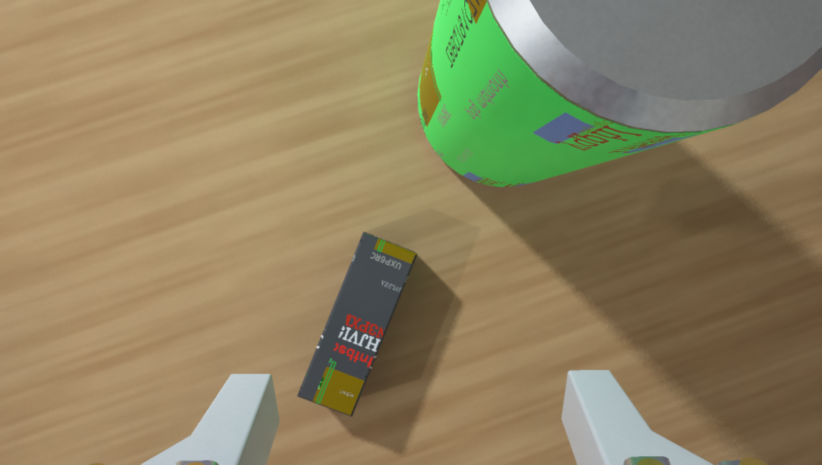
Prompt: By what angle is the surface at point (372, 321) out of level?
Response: About 0 degrees.

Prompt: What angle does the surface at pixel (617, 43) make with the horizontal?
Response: About 0 degrees.

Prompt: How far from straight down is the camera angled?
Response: About 3 degrees.

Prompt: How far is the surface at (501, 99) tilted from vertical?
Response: About 0 degrees.

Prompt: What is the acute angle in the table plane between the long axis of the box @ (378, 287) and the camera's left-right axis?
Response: About 68 degrees.

